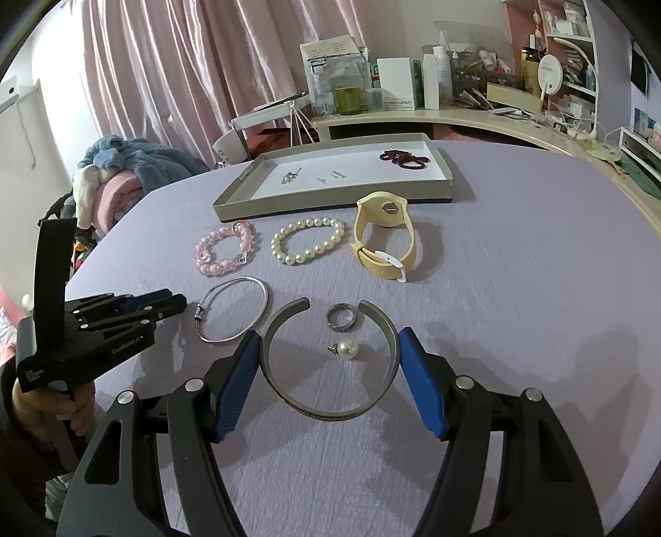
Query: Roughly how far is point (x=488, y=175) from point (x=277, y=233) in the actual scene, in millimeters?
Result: 295 millimeters
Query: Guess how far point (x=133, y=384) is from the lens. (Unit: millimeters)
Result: 164 millimeters
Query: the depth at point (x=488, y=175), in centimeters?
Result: 29.0 centimeters
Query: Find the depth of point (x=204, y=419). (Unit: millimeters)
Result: 61 millimeters
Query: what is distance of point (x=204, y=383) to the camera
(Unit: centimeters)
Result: 7.2 centimeters
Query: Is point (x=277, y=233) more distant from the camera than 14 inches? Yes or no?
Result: no
